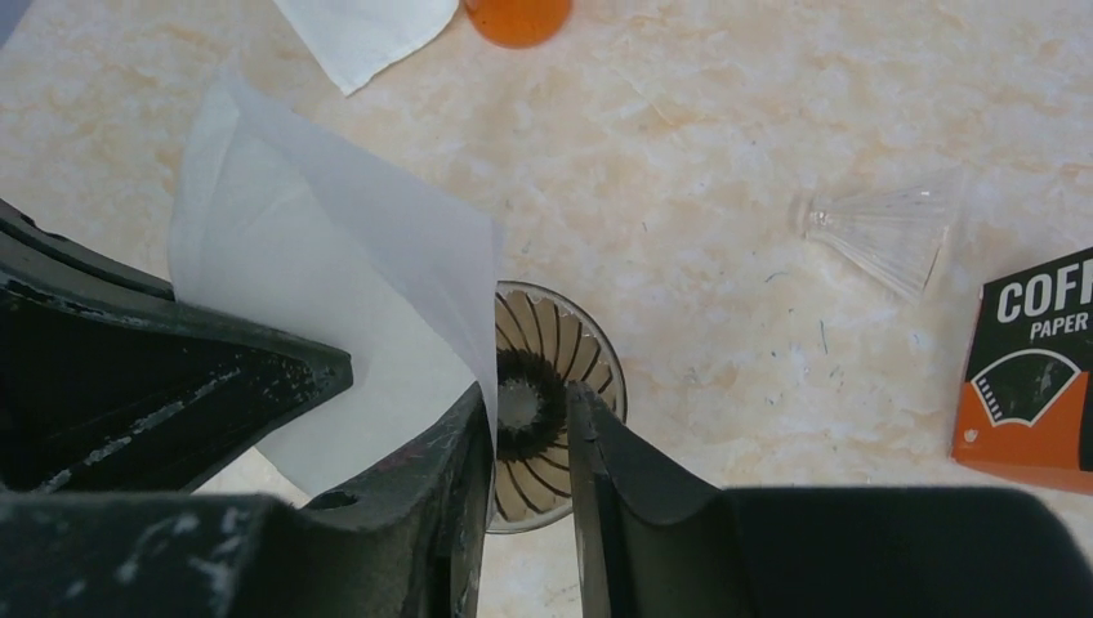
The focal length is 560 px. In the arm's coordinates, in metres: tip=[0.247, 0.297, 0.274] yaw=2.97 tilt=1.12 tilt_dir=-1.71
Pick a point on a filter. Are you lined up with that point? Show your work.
Filter: pixel (556, 350)
Where the gripper would land if lowered vertically: (554, 424)
Gap right in the image ≈ 0.002 m
Gap up in the image ≈ 0.035 m
Image right, in the arm's axes = (cos(yaw), sin(yaw)) = (cos(2.97), sin(2.97)) = (-0.985, 0.171)
Image up, in the arm's axes = (-sin(yaw), cos(yaw)) = (-0.171, -0.985)
Move = gap right × image right + gap up × image up = 0.002 × (-0.985, 0.171) + 0.035 × (-0.171, -0.985) = (-0.008, -0.034) m
Target = tip + move = (0.247, 0.297) + (-0.008, -0.034) = (0.239, 0.263) m
Distance to move = √((-0.008)² + (-0.034)²) = 0.035 m
Lined up (within 0.02 m)? 0.035 ≥ 0.02, so no
